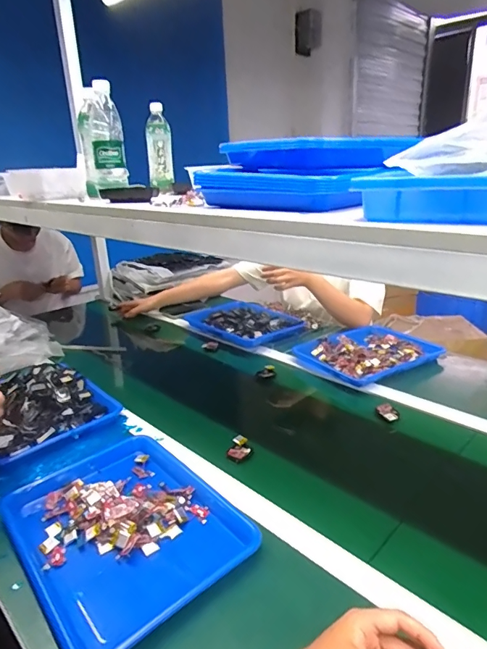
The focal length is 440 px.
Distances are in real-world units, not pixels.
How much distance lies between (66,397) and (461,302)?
2297 millimetres

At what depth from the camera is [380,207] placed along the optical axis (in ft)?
1.429

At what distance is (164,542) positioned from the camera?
0.579 m

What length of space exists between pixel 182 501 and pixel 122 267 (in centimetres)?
110.6

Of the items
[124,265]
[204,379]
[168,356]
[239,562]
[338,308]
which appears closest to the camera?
[239,562]

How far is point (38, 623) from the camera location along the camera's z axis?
1.617 ft

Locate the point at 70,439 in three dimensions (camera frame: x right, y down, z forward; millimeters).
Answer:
(-309, 205, 783)

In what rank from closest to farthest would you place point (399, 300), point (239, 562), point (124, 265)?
point (239, 562), point (124, 265), point (399, 300)

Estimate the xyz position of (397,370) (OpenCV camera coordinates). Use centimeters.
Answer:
(34.8, 10.4, 99.1)

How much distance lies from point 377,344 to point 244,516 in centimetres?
65.5

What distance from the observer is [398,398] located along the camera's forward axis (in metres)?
0.869

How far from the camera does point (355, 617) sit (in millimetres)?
407

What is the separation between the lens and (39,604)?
513 mm

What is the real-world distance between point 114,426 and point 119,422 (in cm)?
1.5

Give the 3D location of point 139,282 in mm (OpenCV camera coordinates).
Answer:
(-375, -153, 1580)

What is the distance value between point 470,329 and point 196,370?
146.6cm

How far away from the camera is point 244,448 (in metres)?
0.751

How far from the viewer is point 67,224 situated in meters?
0.908

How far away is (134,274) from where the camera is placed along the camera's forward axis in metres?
1.559

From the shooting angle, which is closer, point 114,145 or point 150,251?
point 114,145

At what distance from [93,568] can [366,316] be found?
0.947 meters

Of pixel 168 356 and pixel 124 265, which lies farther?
pixel 168 356

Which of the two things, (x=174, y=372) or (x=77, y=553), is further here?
(x=174, y=372)
